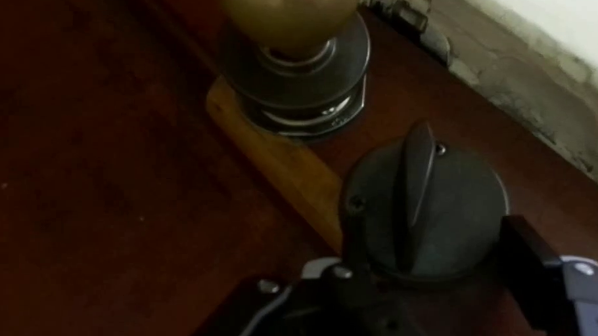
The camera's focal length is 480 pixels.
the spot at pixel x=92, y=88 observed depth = 291 millimeters
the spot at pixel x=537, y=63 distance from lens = 187 millimeters
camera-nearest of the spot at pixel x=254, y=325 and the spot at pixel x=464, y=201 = The spot at pixel x=254, y=325
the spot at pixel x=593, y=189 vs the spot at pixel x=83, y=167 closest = The spot at pixel x=593, y=189
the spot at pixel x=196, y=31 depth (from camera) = 263 millimeters
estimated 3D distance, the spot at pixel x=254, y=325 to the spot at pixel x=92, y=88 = 231 millimeters
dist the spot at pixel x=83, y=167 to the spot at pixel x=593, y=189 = 242 millimeters
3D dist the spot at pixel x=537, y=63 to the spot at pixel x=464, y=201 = 66 millimeters
